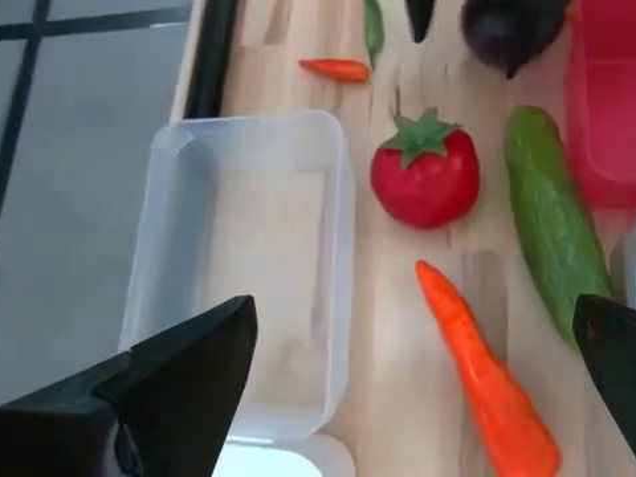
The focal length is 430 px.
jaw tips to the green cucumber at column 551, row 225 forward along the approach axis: 13.8 cm.
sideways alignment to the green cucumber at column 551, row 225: 9.0 cm right.
